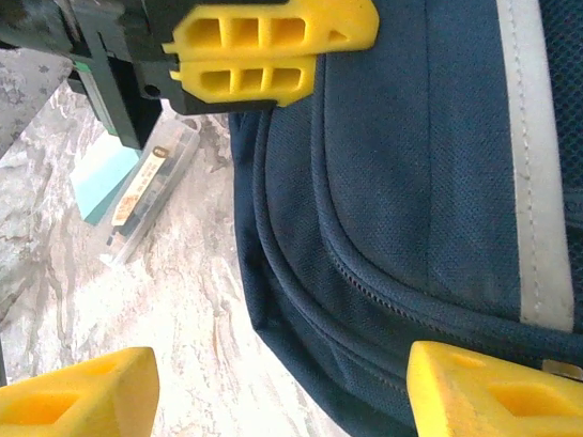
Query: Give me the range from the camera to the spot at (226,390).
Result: 23.2 centimetres
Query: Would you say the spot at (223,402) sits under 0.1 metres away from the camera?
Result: No
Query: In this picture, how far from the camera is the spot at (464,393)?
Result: 7.0 centimetres
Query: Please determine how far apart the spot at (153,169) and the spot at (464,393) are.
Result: 29.8 centimetres
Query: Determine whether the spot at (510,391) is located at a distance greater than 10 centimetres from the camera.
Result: No
